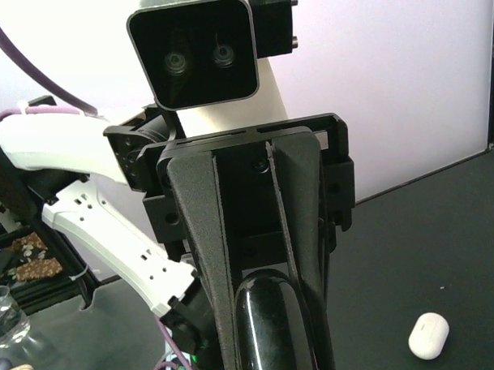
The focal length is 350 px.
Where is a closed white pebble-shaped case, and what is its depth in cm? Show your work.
Pixel: (428, 335)
Edges: (418, 357), (440, 314)
Size in the image = √((440 - 418)² + (357 - 314)²) = 48 px
Physical size ≈ 6.6 cm
Depth = focal length · physical size / size in the image = 350 · 6.6 / 48 = 48.1 cm
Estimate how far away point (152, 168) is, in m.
0.167
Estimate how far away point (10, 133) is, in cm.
36.4
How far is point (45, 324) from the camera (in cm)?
70.7
